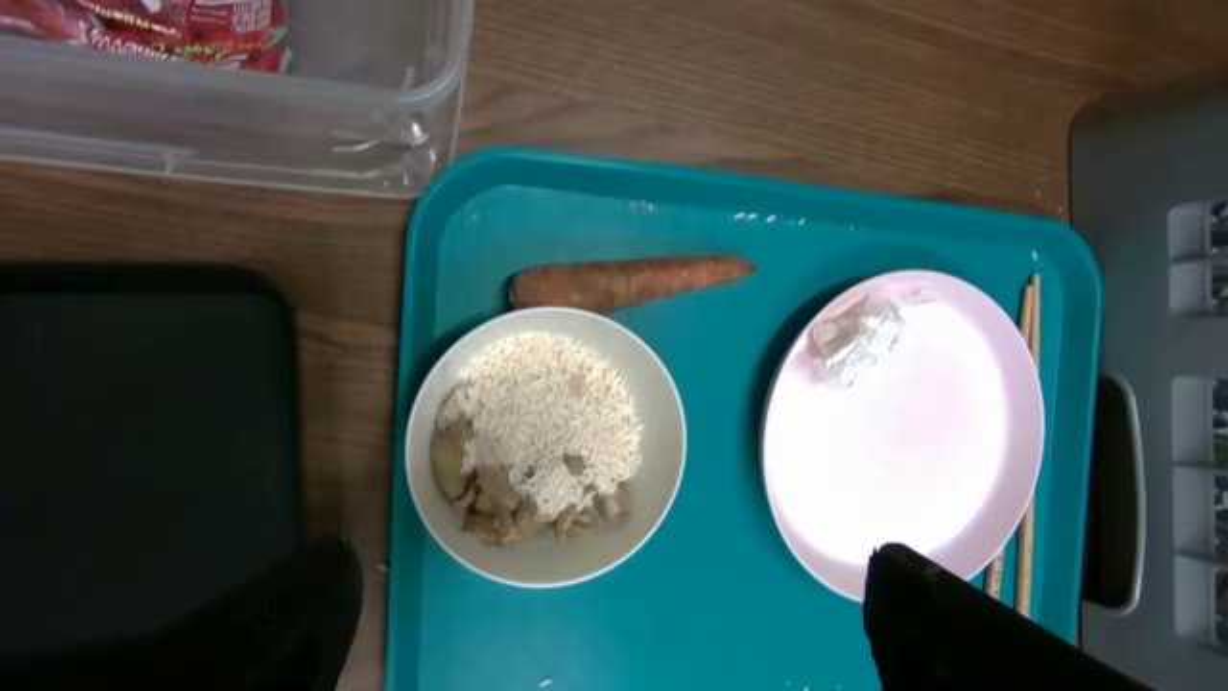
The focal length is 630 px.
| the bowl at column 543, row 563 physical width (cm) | 12.0 |
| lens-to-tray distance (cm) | 33.7 |
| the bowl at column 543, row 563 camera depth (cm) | 27.4 |
